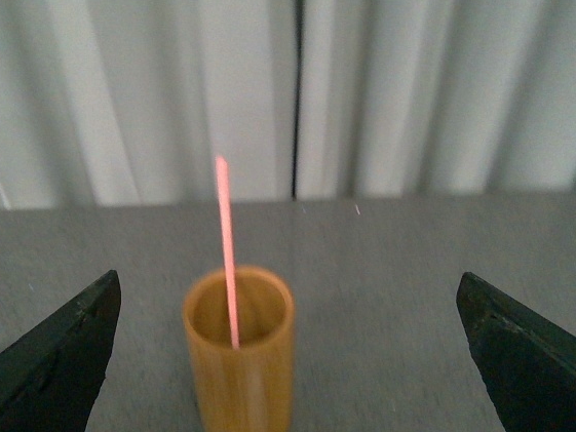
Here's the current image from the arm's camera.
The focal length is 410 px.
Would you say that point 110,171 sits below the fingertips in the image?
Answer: no
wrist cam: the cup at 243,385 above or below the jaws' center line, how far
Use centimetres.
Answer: down by 18.0 centimetres
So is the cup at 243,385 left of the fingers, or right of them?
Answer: left
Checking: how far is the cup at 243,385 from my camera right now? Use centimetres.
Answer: approx. 27.3 centimetres
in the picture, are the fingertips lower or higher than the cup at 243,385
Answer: higher
